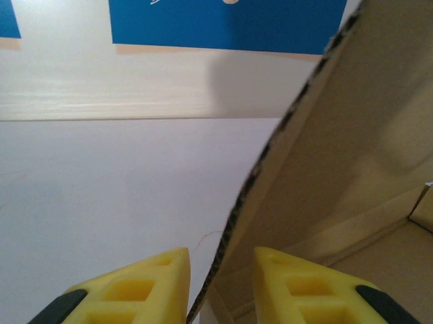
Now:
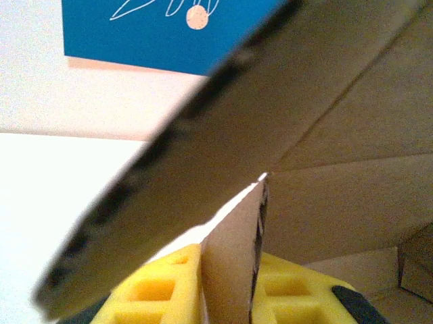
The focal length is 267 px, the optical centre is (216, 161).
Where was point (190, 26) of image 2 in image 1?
[224, 2]
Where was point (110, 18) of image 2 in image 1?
[151, 2]
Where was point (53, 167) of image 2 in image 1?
[115, 144]
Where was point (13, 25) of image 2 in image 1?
[69, 21]
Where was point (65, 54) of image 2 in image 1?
[114, 42]
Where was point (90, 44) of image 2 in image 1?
[135, 30]
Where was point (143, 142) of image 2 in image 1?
[186, 118]
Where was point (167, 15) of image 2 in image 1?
out of view
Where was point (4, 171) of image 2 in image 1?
[78, 150]
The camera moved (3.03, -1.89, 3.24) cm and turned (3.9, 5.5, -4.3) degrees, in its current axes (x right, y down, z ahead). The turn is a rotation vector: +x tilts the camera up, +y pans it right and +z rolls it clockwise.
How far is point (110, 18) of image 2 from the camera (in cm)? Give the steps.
In image 1: (151, 2)
Lens distortion: small
Without the rotation = (151, 2) rotated by (-3.9, -5.5, 4.3) degrees = (138, 17)
Parallax in x = 138 - 110 = 28 px
Pixels from centre = 138 - 216 = -78 px
Depth = (focal length * move right - pixels from centre * move ahead) / parallax = (267 * 3.03 - (-78) * 3.24) / 28 = (809.01 - (-252.72)) / 28 = 1061.73 / 28 = 37.9 cm
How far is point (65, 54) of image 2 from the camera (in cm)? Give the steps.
In image 1: (114, 42)
Lens distortion: small
Without the rotation = (114, 42) rotated by (-3.9, -5.5, 4.3) degrees = (96, 51)
Parallax in x = 96 - 65 = 31 px
Pixels from centre = 96 - 216 = -120 px
Depth = (focal length * move right - pixels from centre * move ahead) / parallax = (267 * 3.03 - (-120) * 3.24) / 31 = (809.01 - (-388.8)) / 31 = 1197.81 / 31 = 38.6 cm
